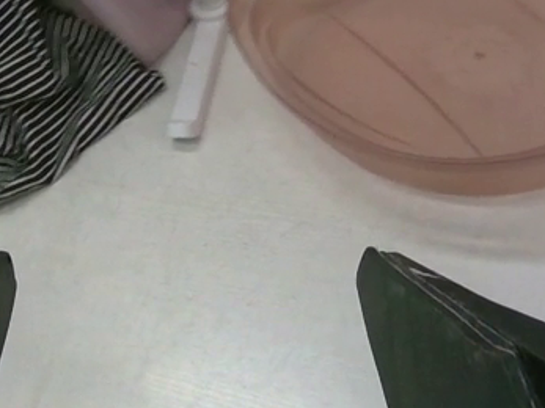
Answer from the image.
pixel (0, 38) z distance from camera (cm):
58.4
pixel (95, 396) depth from viewpoint (cm):
51.6
pixel (250, 303) distance to camera (cm):
53.4
depth to the translucent pink plastic basin @ (475, 29) (cm):
63.2
pixel (514, 270) vs pixel (322, 96) farther:
pixel (322, 96)
distant one of pixel (533, 275), pixel (426, 33):
pixel (426, 33)
real distance pixel (250, 303) to the translucent pink plastic basin @ (475, 29) (cm):
35.2
pixel (0, 38) distance from pixel (95, 396) (cm):
35.8
